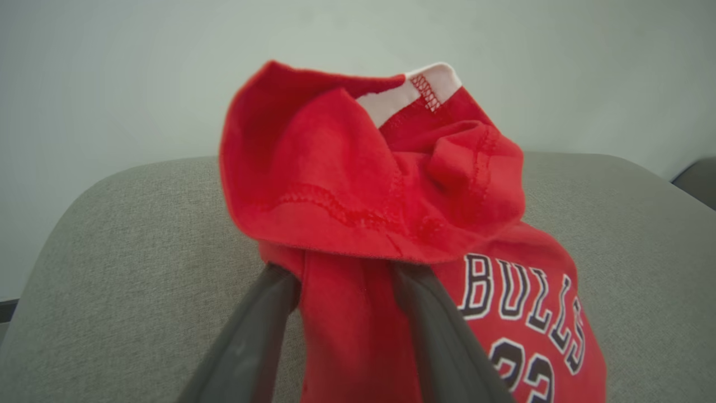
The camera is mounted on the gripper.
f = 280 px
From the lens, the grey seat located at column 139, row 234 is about 166 mm away.
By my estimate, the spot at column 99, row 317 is 131 mm from the camera.
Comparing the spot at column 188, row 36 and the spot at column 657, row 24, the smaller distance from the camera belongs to the spot at column 188, row 36.
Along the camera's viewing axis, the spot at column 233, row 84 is 296 mm out.
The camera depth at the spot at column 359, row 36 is 299 mm.
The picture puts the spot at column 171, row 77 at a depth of 274 mm.
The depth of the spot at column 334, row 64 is 313 mm.
